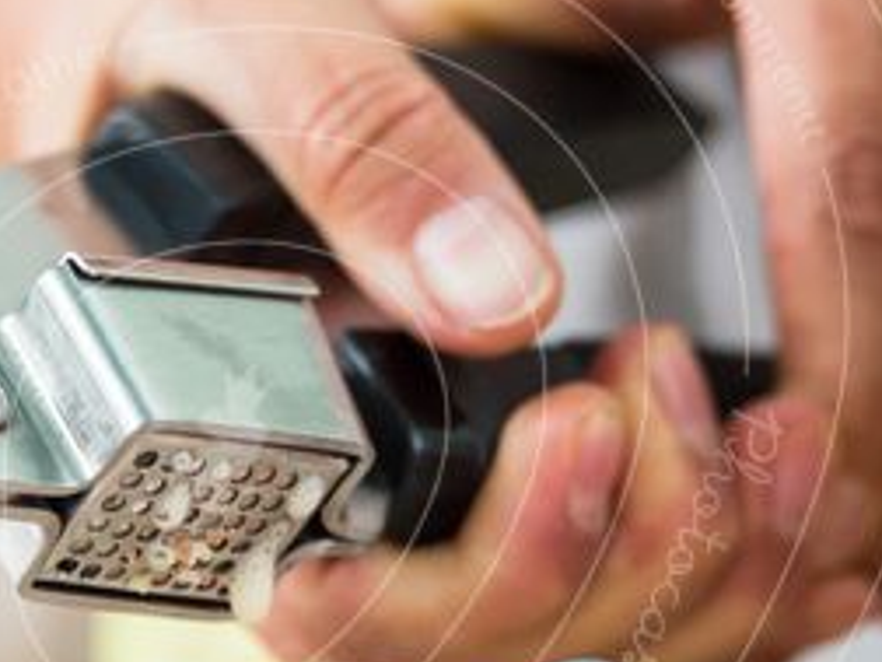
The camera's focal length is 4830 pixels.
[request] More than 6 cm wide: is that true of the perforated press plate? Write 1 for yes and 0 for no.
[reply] 0
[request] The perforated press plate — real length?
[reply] Around 4.4 cm, longest side.
